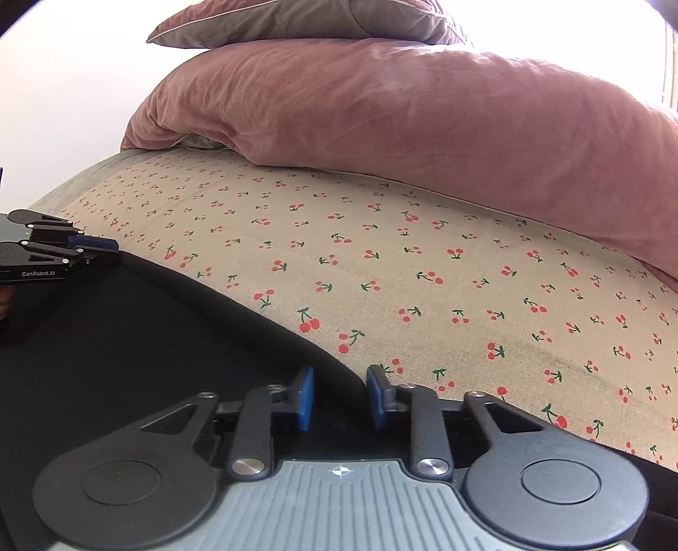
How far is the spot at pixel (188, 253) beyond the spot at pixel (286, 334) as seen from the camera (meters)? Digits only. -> 0.096
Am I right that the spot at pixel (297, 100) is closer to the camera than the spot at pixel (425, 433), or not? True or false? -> false
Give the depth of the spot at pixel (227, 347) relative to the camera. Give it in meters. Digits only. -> 0.154
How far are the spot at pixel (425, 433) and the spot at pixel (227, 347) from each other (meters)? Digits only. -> 0.117
